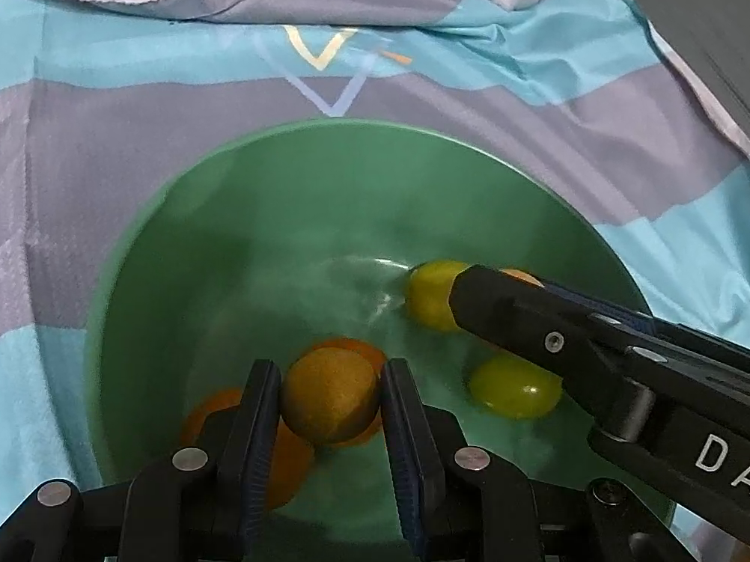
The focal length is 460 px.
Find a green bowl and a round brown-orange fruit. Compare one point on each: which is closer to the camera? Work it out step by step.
Green bowl: at (337, 128), depth ≈ 18.0 cm
Round brown-orange fruit: at (328, 399), depth ≈ 10.8 cm
Compare the depths: 10.8 < 18.0
Answer: round brown-orange fruit
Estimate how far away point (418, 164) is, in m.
0.200
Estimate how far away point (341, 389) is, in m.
0.109
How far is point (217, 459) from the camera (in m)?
0.080
